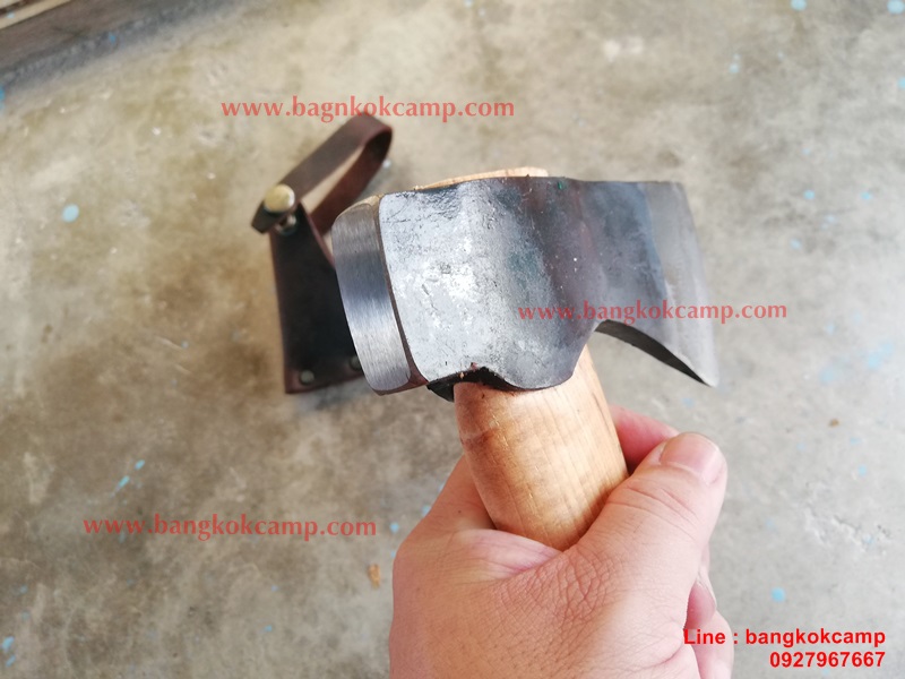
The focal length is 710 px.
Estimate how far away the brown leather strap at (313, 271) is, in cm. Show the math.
Endpoints: (348, 119), (314, 390)
Actual size ≈ 14.3 cm
Apparent size = √((348 - 314)² + (390 - 119)²) = 273 px
Distance = focal length · actual size / apparent size = 710 · 14.3 / 273 = 37.2 cm
